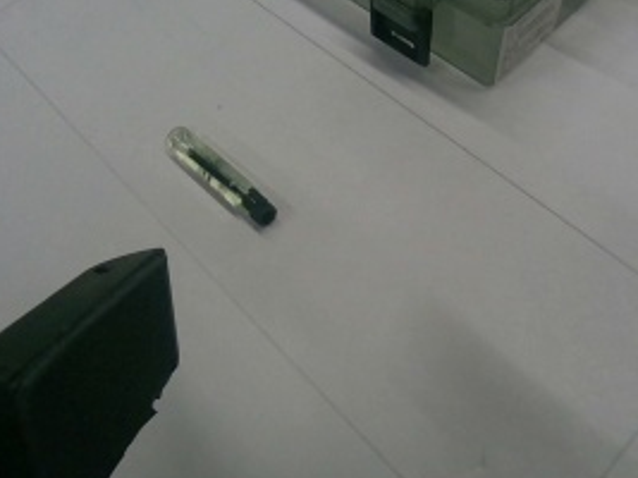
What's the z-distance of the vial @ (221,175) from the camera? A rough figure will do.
0.19 m

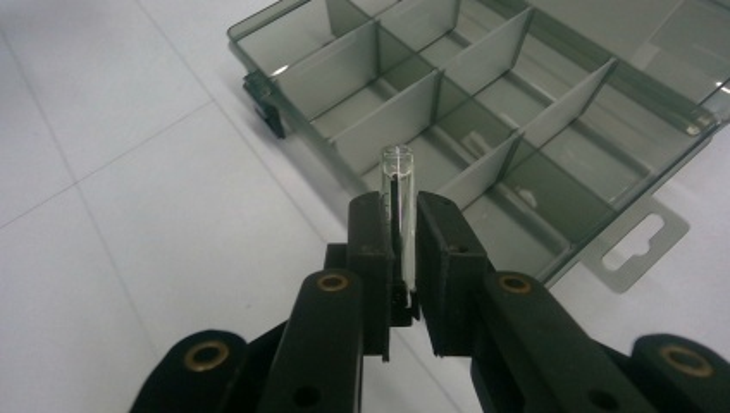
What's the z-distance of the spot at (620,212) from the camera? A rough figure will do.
0.13 m

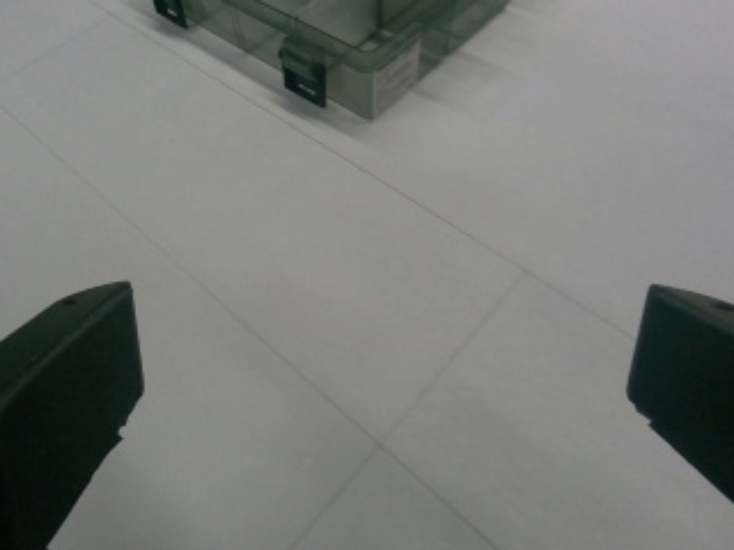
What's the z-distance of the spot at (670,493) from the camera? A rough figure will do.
0.17 m

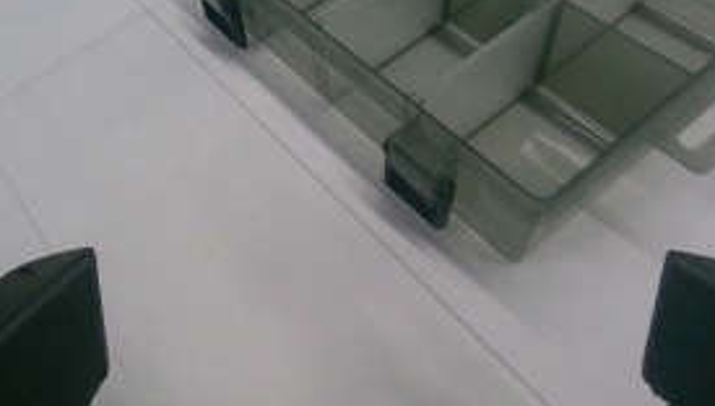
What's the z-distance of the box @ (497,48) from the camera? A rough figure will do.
0.18 m

